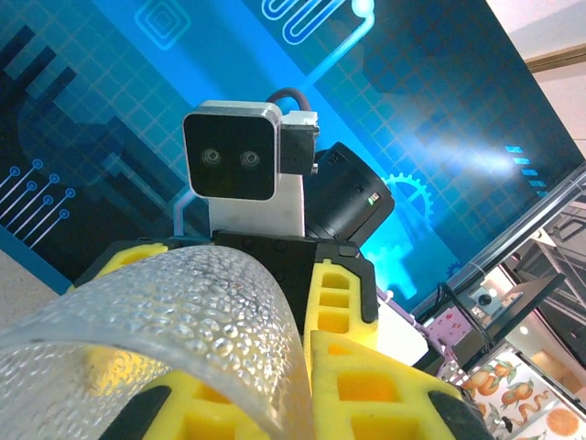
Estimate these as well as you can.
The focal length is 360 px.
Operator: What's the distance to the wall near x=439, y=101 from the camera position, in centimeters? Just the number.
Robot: 68.2
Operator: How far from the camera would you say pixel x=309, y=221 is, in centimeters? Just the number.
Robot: 24.1
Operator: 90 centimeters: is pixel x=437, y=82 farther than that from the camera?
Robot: no
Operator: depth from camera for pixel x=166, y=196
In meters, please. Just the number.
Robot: 0.677
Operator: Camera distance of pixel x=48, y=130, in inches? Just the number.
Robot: 24.8
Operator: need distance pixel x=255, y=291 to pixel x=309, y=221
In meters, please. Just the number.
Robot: 0.153
